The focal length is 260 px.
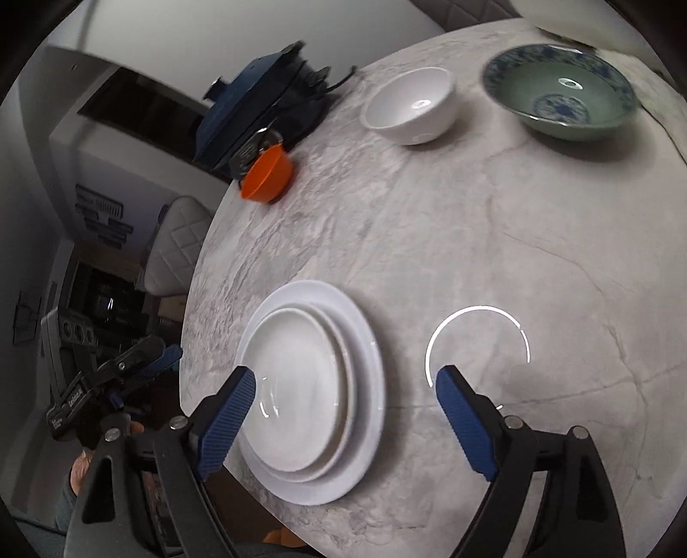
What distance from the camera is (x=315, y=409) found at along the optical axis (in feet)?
0.696

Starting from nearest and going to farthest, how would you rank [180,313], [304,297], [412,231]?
1. [412,231]
2. [304,297]
3. [180,313]

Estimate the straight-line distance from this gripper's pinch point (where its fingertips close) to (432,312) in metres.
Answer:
0.084

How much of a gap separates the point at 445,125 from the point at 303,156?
28.0 centimetres

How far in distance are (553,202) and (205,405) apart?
0.233 meters

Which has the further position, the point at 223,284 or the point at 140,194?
the point at 140,194

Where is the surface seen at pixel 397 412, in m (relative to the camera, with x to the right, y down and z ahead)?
(0.037, 0.083, 0.175)

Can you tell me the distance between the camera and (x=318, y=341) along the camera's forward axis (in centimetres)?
22.6

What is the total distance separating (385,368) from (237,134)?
472 millimetres

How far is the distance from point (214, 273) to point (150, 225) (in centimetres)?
260.0

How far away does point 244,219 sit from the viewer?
482 millimetres

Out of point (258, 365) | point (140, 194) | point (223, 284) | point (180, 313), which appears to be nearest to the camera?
point (258, 365)

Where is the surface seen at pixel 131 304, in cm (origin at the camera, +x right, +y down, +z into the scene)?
(-365.3, 11.7, 338.9)

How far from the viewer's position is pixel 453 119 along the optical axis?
0.187 meters

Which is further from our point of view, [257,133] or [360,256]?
[257,133]

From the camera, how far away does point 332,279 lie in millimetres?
259

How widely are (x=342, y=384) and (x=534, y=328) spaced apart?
0.133 metres

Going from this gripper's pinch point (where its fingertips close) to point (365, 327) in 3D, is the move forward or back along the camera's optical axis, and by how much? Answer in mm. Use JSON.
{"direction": "forward", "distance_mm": 57}

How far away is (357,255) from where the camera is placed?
0.808 ft

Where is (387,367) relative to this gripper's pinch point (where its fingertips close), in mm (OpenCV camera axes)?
(31, 16, 62)

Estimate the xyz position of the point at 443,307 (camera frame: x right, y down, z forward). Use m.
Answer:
(0.069, 0.007, 0.176)

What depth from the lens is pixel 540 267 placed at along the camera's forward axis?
0.135 m

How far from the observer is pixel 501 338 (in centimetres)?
14.3

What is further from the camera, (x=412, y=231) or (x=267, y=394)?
(x=267, y=394)

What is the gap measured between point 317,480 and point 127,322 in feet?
15.478

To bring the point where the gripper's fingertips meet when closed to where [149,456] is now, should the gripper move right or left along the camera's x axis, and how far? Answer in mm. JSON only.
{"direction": "left", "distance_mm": 64}

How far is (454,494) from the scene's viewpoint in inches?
4.98
